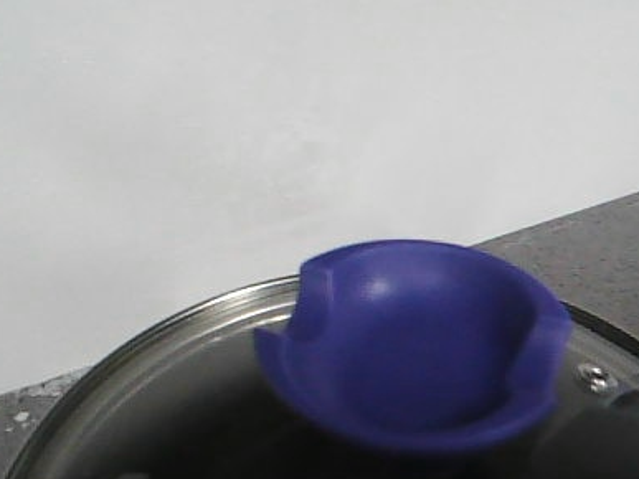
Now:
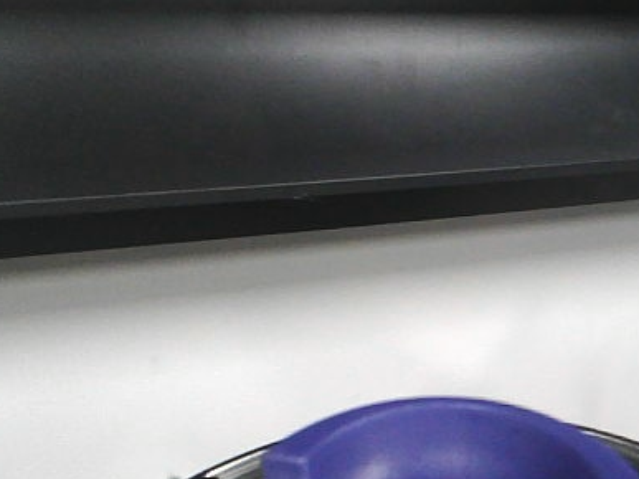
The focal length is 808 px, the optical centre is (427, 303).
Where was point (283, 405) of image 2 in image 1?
out of view
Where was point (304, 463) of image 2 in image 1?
moved
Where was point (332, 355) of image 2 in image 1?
out of view
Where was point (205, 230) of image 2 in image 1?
out of view
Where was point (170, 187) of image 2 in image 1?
out of view
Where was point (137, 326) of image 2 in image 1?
out of view
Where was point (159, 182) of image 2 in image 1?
out of view
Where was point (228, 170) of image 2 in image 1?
out of view
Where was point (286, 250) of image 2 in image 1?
out of view
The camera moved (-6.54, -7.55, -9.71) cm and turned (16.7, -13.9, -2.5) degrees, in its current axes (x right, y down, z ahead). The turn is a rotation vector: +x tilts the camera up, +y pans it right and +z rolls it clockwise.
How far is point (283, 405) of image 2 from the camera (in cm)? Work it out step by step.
Same point in image 1: out of view, so can't triangulate
Estimated depth ≈ 44.6 cm
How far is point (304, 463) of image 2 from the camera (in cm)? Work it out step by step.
Same point in image 1: it moved, so can't triangulate
Estimated depth ≈ 10.9 cm
